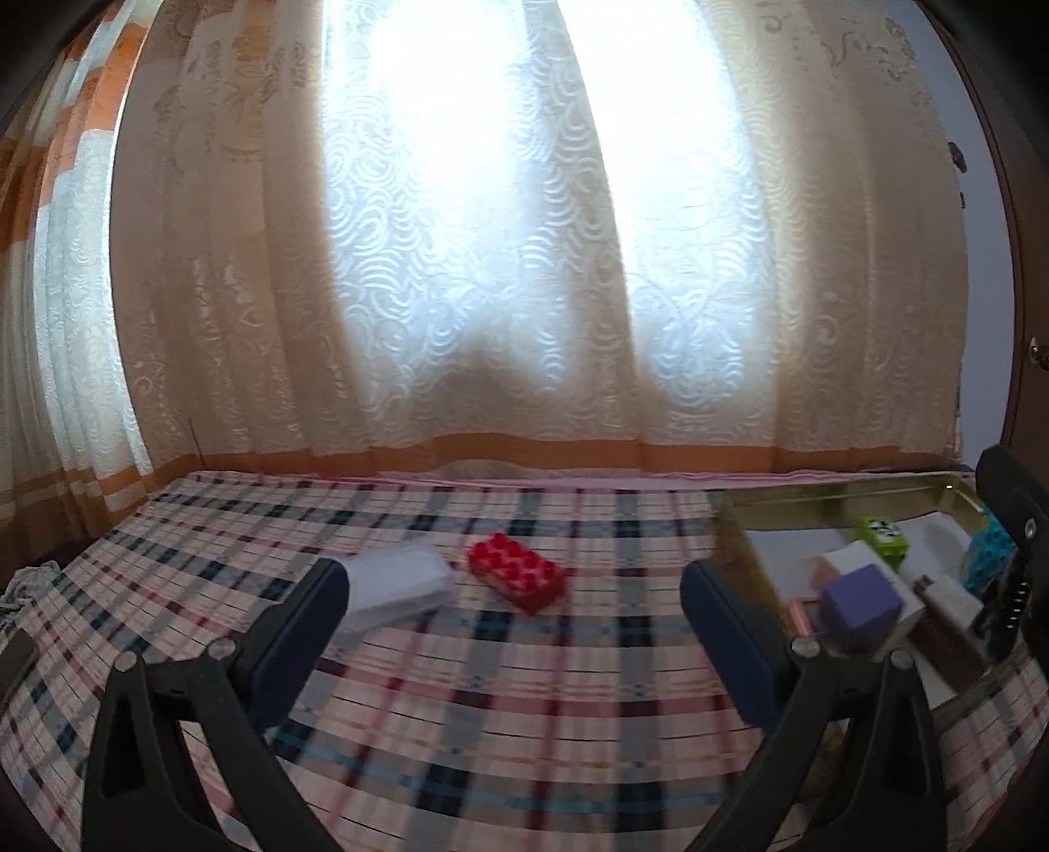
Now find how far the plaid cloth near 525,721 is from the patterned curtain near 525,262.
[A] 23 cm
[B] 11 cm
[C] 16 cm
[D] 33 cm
[D]
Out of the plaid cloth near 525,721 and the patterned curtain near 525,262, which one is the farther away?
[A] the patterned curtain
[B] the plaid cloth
[A]
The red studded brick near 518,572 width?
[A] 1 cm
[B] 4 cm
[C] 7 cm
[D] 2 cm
[B]
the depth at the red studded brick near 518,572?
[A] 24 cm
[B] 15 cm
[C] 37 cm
[A]
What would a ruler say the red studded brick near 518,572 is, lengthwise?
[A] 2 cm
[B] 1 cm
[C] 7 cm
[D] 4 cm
[C]
